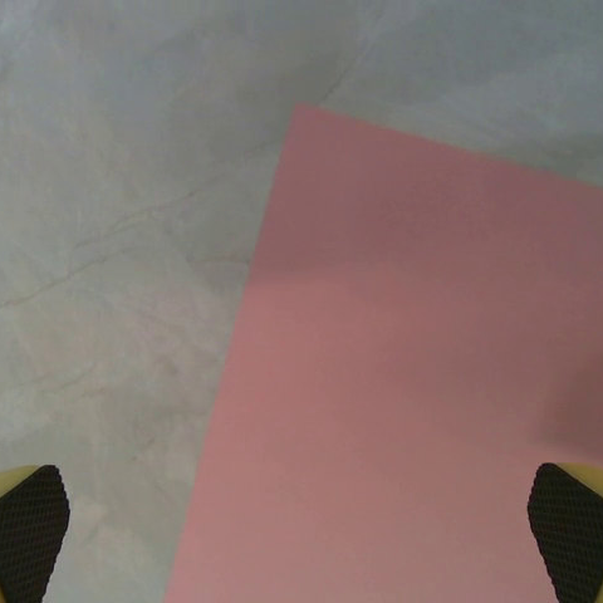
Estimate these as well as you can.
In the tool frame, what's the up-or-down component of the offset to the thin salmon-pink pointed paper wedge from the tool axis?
up: 0.9 in

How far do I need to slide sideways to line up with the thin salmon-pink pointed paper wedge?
right: 1.4 in

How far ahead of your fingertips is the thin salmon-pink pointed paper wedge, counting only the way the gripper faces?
about 1.0 in

